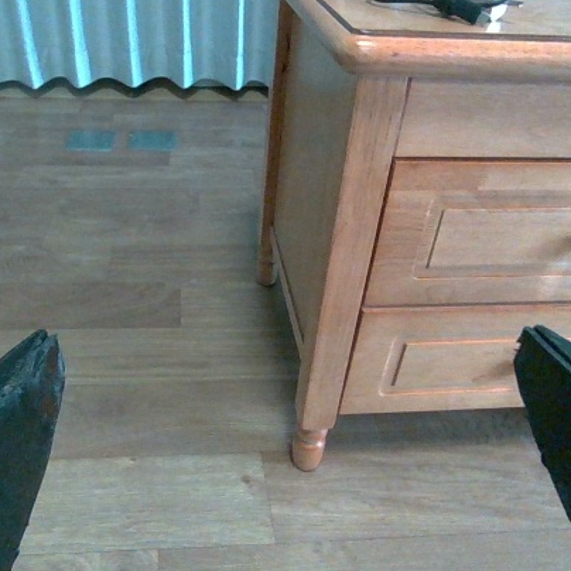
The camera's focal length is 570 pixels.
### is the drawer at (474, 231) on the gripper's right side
yes

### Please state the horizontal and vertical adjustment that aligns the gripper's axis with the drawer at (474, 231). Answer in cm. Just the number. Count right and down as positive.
19.8, 16.5

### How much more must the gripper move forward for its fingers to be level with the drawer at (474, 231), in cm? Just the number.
33.6

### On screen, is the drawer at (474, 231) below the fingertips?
no

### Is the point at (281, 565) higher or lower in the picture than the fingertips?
lower

